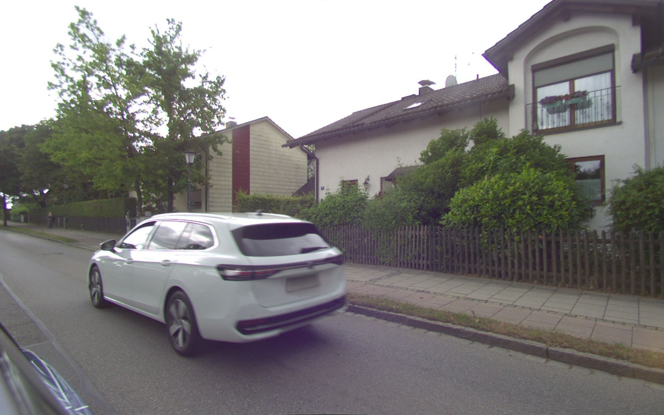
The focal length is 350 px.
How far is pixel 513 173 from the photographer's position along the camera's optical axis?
23.4 feet

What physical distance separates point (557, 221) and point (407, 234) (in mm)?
3001

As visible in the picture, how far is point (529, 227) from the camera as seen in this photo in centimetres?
647

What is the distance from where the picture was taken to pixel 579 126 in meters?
9.59

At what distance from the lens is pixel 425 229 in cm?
787

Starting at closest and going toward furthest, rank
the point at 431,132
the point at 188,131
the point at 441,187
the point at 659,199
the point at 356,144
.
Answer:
the point at 659,199
the point at 441,187
the point at 431,132
the point at 356,144
the point at 188,131

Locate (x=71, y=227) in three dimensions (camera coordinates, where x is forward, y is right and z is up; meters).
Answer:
(30.71, -22.70, -1.84)

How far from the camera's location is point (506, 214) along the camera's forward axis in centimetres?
684

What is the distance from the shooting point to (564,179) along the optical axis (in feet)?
22.1

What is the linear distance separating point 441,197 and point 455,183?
0.83 metres

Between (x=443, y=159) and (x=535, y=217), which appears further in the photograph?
(x=443, y=159)

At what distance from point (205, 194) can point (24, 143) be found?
1100 inches

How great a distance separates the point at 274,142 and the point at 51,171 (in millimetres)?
28279

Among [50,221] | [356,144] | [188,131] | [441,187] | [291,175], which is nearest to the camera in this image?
[441,187]

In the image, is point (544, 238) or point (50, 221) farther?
point (50, 221)

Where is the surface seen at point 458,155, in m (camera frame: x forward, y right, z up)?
(8.40, 3.20, 1.20)

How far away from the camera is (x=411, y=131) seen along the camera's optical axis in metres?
13.1

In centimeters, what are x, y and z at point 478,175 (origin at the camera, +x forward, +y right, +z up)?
(777, 341, 67)

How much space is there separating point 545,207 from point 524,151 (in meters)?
2.09

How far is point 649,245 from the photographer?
212 inches

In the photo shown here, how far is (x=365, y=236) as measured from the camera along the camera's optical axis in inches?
130

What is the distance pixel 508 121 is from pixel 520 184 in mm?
4942

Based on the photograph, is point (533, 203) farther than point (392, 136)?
No
